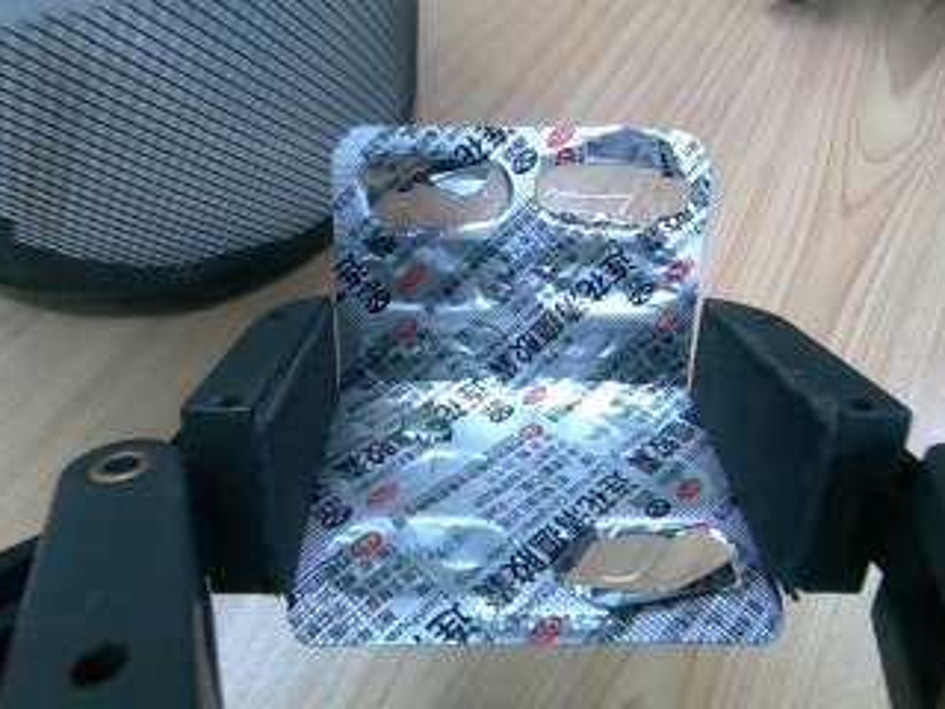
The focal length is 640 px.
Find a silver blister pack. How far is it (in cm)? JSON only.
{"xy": [521, 453], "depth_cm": 8.4}
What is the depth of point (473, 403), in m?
0.091
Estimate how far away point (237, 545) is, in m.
0.069
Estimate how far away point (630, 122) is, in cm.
24.6
